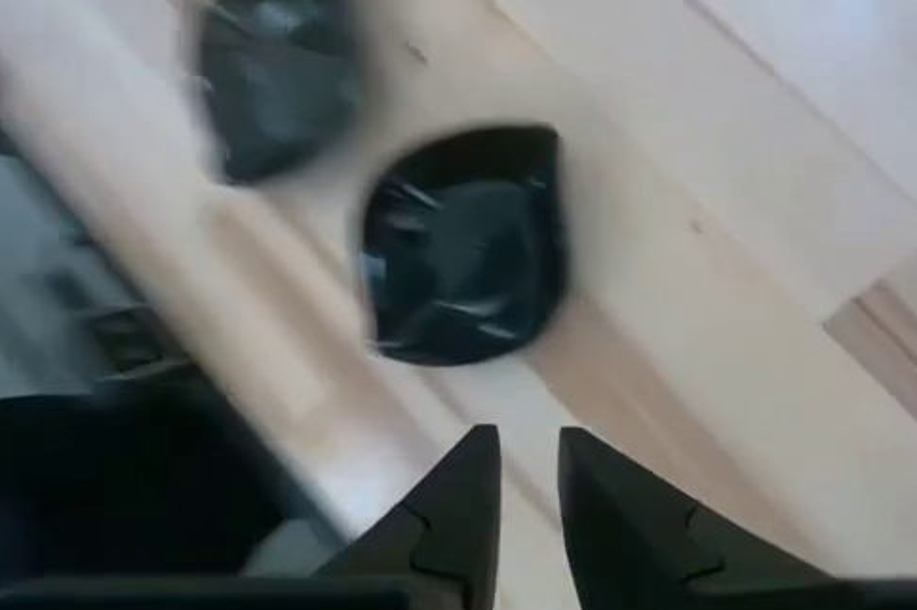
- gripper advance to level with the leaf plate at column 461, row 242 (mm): 146
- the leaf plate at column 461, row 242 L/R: left
